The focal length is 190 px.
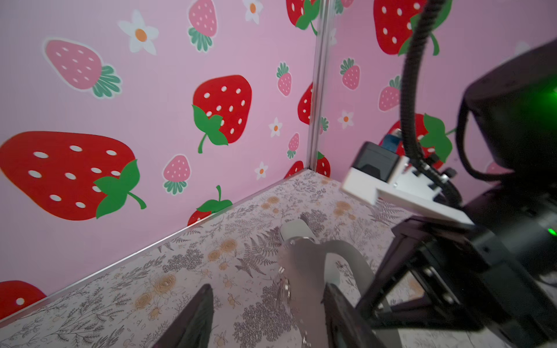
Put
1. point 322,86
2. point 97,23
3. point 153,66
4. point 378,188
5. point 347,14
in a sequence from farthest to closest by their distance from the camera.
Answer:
1. point 322,86
2. point 347,14
3. point 153,66
4. point 97,23
5. point 378,188

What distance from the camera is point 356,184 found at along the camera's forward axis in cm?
16.6

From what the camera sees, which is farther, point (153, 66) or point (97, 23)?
point (153, 66)

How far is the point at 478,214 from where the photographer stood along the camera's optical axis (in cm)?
14.7

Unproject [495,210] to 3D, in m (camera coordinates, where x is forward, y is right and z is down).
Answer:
(0.143, 0.166, 0.018)

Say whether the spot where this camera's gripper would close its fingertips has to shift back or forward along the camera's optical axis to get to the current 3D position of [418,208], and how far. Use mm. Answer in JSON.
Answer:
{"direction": "forward", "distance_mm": 64}

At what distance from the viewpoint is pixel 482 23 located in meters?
0.416

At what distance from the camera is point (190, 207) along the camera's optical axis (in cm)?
55.0

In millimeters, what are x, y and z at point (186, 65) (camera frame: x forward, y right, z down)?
(431, -186, -244)

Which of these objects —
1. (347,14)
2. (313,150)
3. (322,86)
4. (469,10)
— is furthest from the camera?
(313,150)

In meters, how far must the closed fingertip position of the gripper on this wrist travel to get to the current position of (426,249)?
0.129

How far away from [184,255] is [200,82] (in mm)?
382

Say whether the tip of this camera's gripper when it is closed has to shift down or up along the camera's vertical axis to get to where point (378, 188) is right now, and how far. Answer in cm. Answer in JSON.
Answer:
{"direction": "up", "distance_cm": 4.6}

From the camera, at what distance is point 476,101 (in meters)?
0.143

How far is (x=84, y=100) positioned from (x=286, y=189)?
1.774ft

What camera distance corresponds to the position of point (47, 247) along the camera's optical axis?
36.9 centimetres

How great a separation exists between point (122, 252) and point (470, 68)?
905 millimetres

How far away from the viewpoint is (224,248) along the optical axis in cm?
47.1

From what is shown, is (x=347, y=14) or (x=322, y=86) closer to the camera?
(x=347, y=14)

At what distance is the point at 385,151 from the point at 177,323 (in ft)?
0.574

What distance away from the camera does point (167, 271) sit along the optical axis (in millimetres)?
419

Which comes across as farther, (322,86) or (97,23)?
(322,86)

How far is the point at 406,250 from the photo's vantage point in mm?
157

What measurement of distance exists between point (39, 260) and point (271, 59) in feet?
2.238

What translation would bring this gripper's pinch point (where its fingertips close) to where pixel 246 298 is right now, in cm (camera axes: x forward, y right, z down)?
(27.5, -4.4, 15.3)

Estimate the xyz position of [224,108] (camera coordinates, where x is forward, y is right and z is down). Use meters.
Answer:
(0.524, -0.125, -0.189)

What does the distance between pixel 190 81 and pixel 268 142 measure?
0.298 meters
